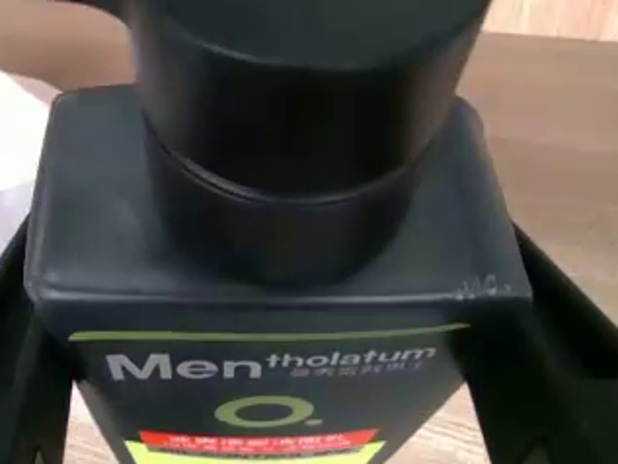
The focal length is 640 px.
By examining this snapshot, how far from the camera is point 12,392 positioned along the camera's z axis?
74mm

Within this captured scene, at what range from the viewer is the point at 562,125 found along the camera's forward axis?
0.53 meters

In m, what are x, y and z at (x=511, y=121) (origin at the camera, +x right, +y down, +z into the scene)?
(0.156, -0.088, 0.536)

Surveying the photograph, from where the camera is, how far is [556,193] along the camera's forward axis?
0.50 metres

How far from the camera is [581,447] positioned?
0.255ft

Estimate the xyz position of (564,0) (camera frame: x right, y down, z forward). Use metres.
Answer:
(0.192, -0.179, 0.526)

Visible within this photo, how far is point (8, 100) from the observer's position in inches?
19.57

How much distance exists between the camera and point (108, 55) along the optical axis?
61.1 cm

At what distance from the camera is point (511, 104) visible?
0.54 meters

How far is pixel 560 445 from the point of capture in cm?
8.2

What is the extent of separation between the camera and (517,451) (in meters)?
0.09

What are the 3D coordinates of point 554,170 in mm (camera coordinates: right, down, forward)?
(179, -46, 512)
